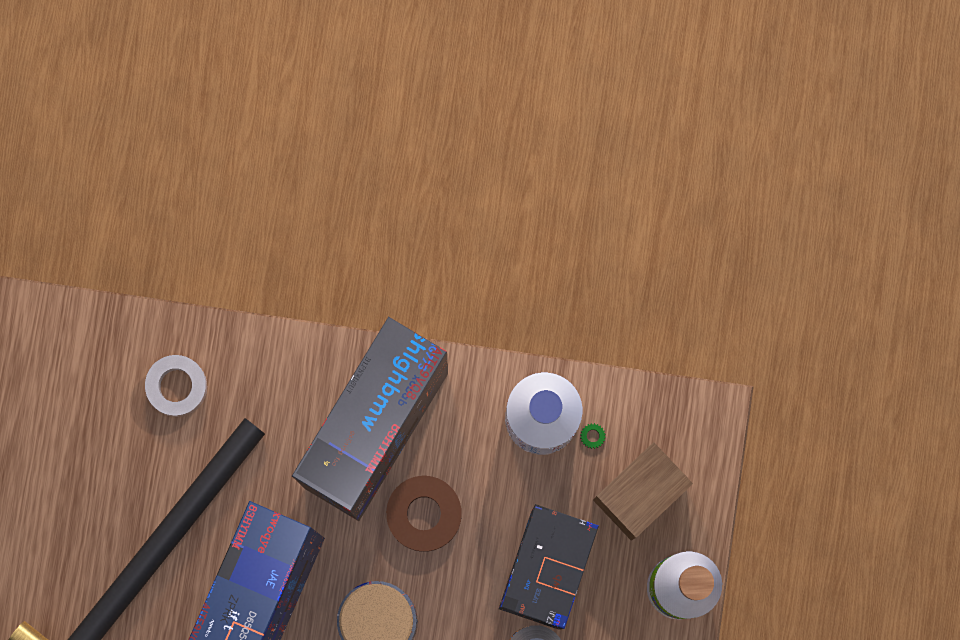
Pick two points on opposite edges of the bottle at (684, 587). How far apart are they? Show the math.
Real span: about 5.9 cm
Endpoints: (684, 552), (684, 618)
Span in the image = 618 - 552 = 66 px
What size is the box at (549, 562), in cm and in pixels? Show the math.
Real span: about 9.8 cm
Endpoints: (531, 619), (566, 515)
Span in the image = sqrt((566 - 531)^2 + (619 - 515)^2) = 110 px
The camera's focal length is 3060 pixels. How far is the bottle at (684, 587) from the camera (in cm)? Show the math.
Depth = focal length * real span / span in the image = 3060 * 5.9 / 66 = 273.5 cm
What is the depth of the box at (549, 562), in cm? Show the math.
Depth = focal length * real span / span in the image = 3060 * 9.8 / 110 = 272.6 cm
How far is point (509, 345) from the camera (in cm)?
363.6
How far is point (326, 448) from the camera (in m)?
2.683
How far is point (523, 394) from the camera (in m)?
2.798
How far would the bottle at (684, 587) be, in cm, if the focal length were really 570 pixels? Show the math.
Depth = focal length * real span / span in the image = 570 * 5.9 / 66 = 51.0 cm
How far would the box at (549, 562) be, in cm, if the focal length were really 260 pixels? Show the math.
Depth = focal length * real span / span in the image = 260 * 9.8 / 110 = 23.2 cm
